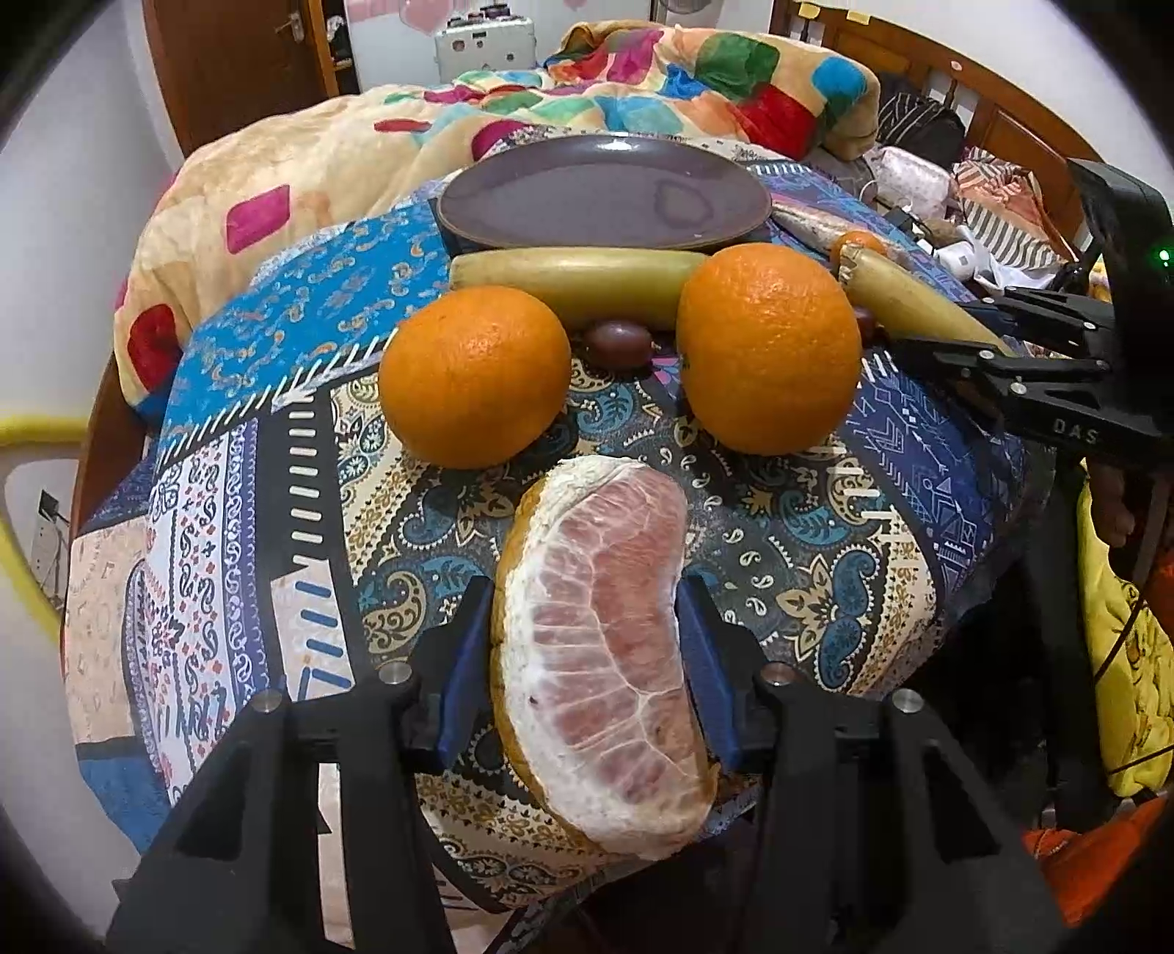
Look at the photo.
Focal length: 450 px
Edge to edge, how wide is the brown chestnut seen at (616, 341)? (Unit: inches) Approximately 1.0 inches.
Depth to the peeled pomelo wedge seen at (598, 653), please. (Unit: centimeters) 9.7 centimeters.
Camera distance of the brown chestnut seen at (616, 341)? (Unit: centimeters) Close to 15.9 centimeters.
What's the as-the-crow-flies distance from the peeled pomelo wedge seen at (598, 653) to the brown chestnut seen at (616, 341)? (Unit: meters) roughly 0.109 meters
